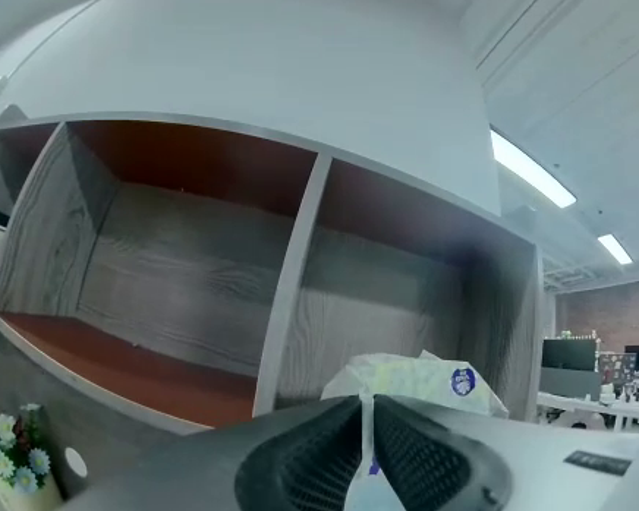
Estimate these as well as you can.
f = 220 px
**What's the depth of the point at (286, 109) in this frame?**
35.9 centimetres.

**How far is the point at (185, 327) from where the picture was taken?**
24.9 centimetres.

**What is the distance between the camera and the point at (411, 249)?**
29.3 centimetres.

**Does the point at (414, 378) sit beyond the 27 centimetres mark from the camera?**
Nope.

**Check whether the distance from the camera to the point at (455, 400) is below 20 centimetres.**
Yep.

